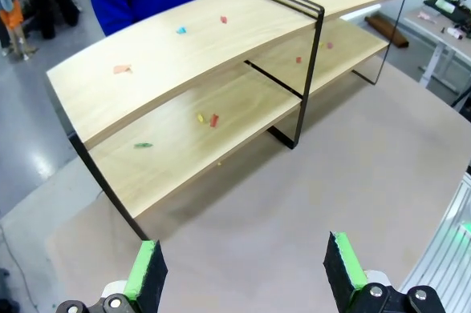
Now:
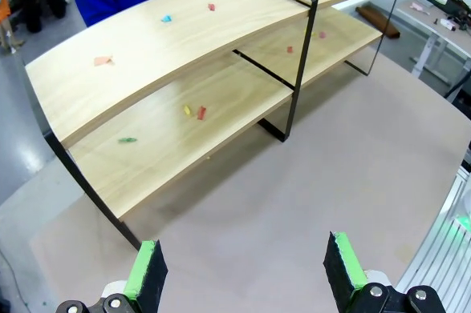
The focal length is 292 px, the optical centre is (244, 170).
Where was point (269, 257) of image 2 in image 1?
[277, 259]
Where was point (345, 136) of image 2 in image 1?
[352, 144]
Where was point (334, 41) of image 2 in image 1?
[342, 51]
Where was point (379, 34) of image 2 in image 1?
[386, 44]
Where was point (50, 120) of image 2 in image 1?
[73, 122]
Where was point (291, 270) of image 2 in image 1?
[299, 272]
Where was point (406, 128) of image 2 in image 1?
[412, 136]
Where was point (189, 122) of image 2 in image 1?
[202, 129]
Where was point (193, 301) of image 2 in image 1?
[204, 301]
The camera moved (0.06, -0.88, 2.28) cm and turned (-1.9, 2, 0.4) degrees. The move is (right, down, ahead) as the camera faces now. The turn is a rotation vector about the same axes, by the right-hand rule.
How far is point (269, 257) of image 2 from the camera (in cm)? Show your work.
Match in image 1: (277, 259)
Lens distortion: small
Corrected for the turn = (277, 259) rotated by (1.9, -2, -0.4) degrees = (267, 248)
Parallax in y = 248 - 257 = -9 px, too small to triangulate
Depth ≈ 53.5 cm
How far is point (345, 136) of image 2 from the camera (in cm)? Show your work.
Match in image 1: (352, 144)
Lens distortion: too large to triangulate
Depth ≈ 70.0 cm
